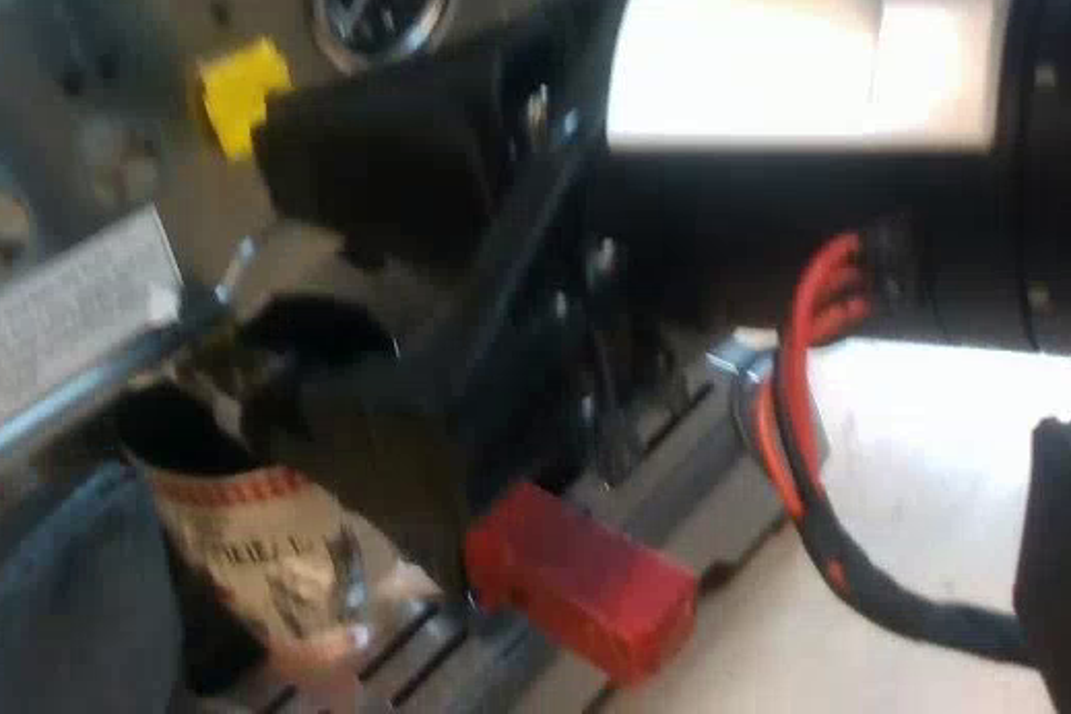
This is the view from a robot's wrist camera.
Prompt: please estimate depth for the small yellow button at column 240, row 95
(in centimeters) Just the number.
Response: 26

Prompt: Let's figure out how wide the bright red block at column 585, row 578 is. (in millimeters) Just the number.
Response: 25

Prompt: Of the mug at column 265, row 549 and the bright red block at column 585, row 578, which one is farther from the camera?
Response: mug

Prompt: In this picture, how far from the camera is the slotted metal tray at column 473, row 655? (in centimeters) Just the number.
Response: 40

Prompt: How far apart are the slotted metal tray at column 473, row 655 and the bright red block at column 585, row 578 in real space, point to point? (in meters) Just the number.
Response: 0.17

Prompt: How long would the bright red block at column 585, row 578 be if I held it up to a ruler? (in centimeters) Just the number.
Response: 5

